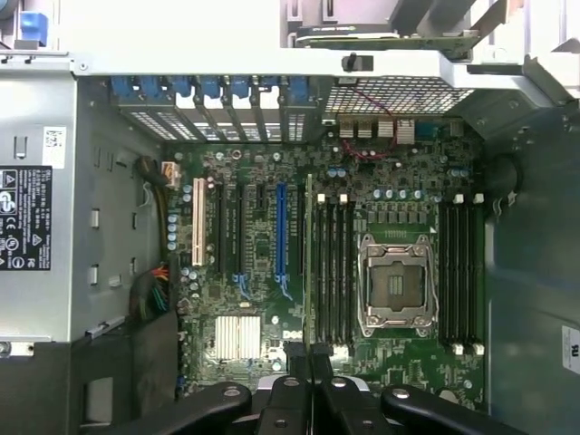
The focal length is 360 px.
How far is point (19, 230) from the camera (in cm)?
21.6
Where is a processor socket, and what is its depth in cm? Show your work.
Pixel: (397, 296)
Opposite edges: (397, 245), (397, 327)
Size in pixels = 327 - 245 = 82 px
Physical size: about 8.2 cm
Distance = focal length * physical size / size in pixels = 360 * 8.2 / 82 = 36.0 cm
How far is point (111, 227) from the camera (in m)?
0.265
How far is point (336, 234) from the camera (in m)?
0.361
